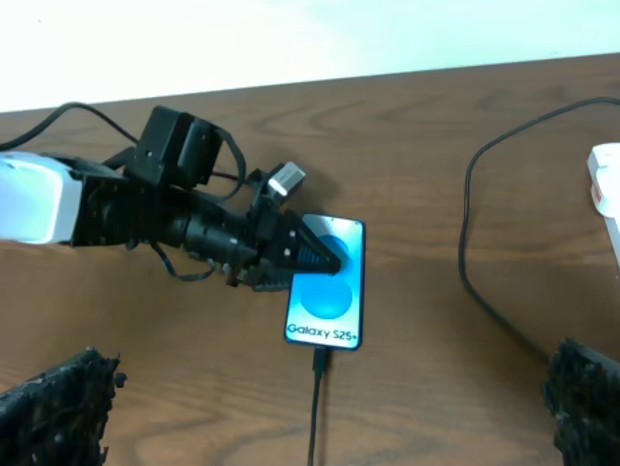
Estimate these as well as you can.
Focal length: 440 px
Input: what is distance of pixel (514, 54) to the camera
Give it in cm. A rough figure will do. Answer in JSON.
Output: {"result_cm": 61}
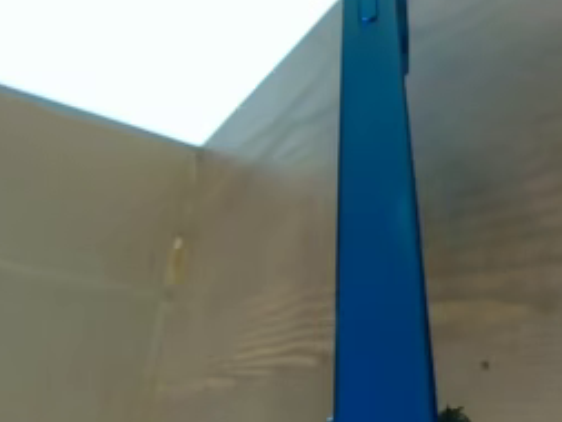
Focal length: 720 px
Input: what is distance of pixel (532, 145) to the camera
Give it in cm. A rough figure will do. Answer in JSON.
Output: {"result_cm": 37}
